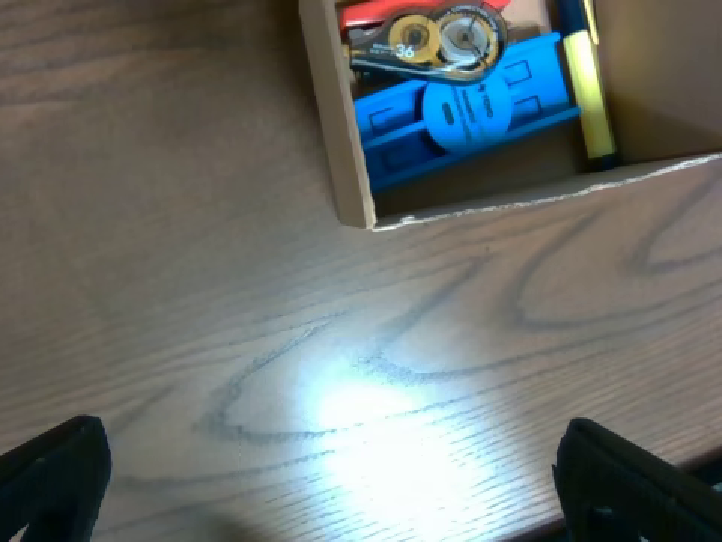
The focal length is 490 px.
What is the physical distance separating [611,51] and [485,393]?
233 mm

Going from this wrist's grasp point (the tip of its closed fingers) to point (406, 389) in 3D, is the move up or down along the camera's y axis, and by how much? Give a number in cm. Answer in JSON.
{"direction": "down", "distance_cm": 4.5}

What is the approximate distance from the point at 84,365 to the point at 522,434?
0.295m

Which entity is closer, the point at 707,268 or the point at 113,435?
the point at 113,435

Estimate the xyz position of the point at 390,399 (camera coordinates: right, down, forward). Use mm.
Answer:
(19, 86, 329)

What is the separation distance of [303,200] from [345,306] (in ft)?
0.238

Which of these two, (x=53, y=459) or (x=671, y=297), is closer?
(x=53, y=459)

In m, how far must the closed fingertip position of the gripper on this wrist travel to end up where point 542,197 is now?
0.200

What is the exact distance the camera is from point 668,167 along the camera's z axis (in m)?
0.242

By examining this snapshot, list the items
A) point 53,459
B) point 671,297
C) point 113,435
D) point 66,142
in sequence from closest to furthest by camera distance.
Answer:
point 53,459 → point 66,142 → point 113,435 → point 671,297

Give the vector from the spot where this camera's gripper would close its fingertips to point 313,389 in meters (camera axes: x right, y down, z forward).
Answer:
(-0.024, 0.044, 0.225)

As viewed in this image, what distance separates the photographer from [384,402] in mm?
328

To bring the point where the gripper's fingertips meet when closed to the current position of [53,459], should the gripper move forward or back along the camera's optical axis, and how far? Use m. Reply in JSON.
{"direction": "back", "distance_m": 0.020}

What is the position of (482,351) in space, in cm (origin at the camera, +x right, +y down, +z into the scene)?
(8.1, 5.4, 33.5)

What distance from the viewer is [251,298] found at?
1.005ft

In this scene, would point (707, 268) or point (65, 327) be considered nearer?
point (65, 327)

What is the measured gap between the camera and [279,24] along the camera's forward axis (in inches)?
11.44

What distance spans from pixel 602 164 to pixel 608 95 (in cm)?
4.6

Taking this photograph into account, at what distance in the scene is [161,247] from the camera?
0.294 meters

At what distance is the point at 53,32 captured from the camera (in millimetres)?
270

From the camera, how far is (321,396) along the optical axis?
32.1cm

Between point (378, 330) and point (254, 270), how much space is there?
0.089 metres

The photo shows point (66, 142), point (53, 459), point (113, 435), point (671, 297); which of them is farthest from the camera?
point (671, 297)

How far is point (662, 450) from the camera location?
366 mm

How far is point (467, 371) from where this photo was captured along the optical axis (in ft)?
1.099

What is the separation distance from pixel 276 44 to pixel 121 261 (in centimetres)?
16.2

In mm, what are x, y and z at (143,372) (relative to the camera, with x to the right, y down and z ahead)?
(-138, 65, 301)
